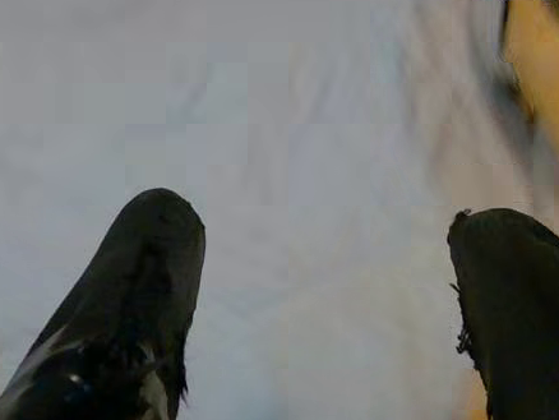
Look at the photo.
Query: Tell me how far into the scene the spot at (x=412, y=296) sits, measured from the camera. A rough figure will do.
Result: 22 cm.
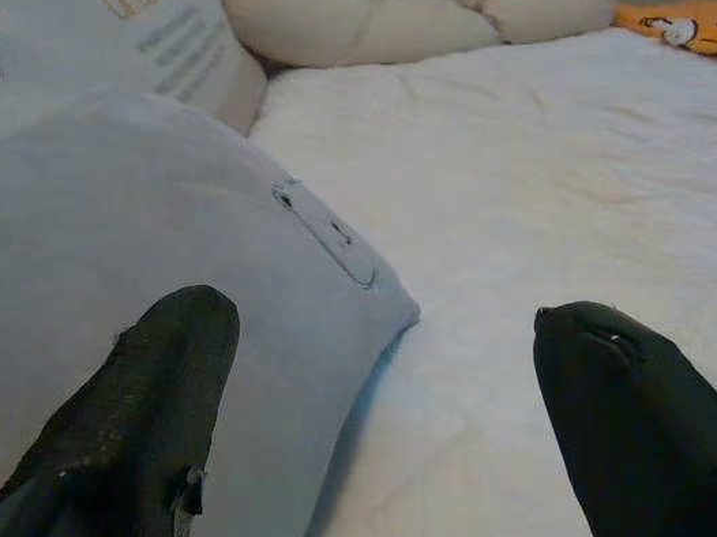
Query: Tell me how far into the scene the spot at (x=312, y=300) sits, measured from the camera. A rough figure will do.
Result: 26 cm.
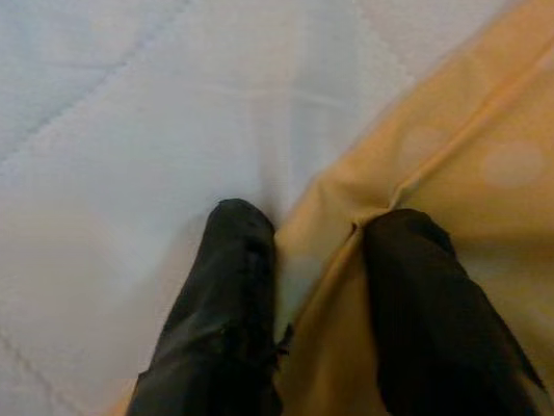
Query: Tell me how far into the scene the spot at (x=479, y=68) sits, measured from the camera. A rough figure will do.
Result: 8 cm.
